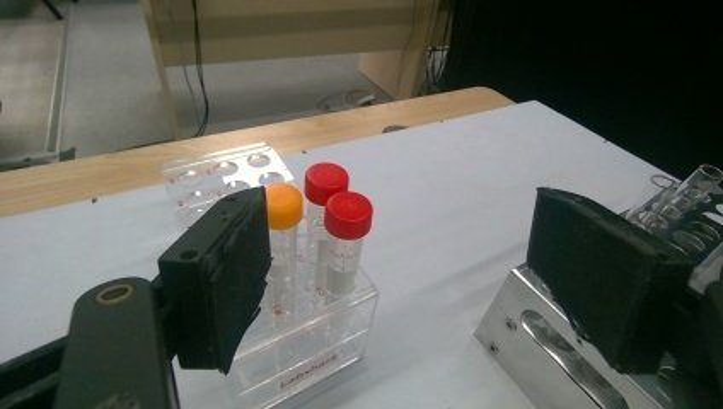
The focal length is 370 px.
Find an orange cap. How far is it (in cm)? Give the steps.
Location: (285, 200)
Endpoints: (284, 184), (284, 229)
Size in pixels = 229 - 184 = 45 px
Real size ≈ 2.1 cm
Distance from the camera = focal length × real size / size in pixels = 370 × 2.1 / 45 = 17.3 cm
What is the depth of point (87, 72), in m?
1.992
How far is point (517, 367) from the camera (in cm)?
23.1
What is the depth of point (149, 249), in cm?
28.7
